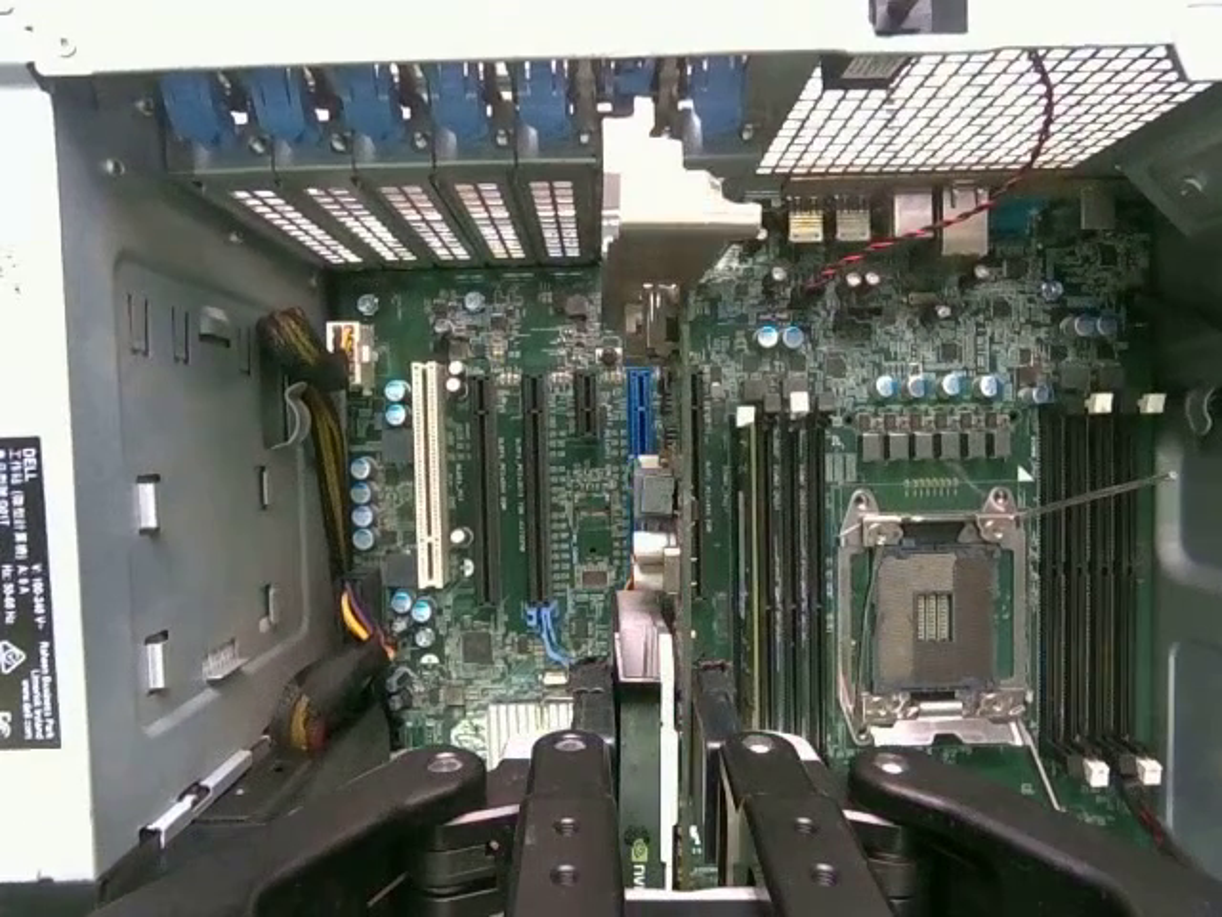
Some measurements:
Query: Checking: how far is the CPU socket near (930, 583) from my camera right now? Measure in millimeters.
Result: 301 millimeters
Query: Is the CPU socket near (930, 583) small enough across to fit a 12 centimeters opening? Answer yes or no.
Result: yes
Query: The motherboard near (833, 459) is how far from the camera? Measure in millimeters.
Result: 302 millimeters
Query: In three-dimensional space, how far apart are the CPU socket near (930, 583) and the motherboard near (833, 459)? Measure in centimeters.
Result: 6.4 centimeters
